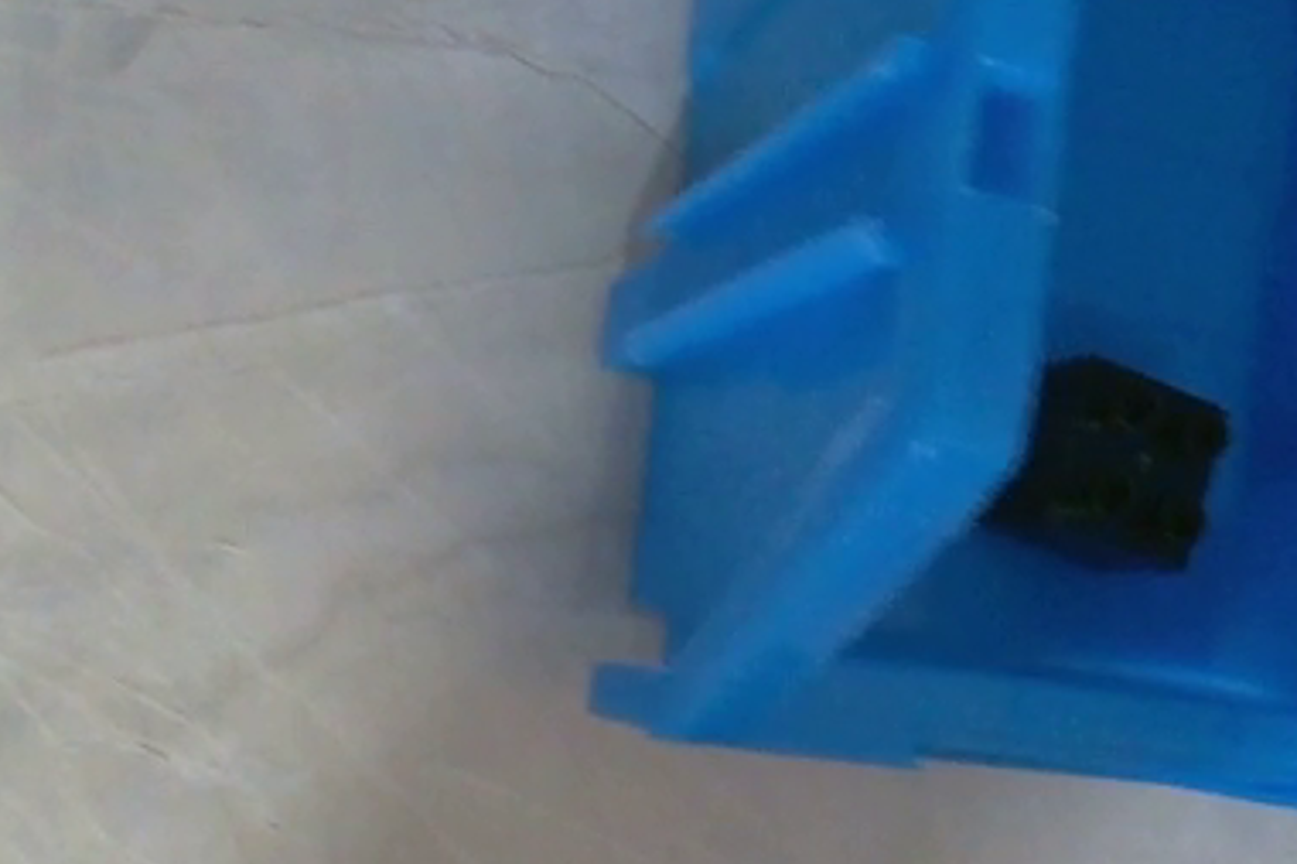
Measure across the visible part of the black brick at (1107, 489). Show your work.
True size ≈ 3.4 cm
Opposite edges: (1079, 558), (1152, 381)
Size in pixels = √((1152 − 1079)² + (558 − 381)²) = 191 px
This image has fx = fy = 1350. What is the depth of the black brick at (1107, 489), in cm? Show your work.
Depth = focal length × true size ÷ size in pixels = 1350 × 3.4 ÷ 191 = 24.0 cm
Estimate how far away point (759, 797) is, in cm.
24.7
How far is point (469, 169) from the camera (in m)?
0.230
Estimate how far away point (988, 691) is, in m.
0.196
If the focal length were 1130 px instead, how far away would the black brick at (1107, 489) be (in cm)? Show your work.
Depth = focal length × true size ÷ size in pixels = 1130 × 3.4 ÷ 191 = 20.1 cm
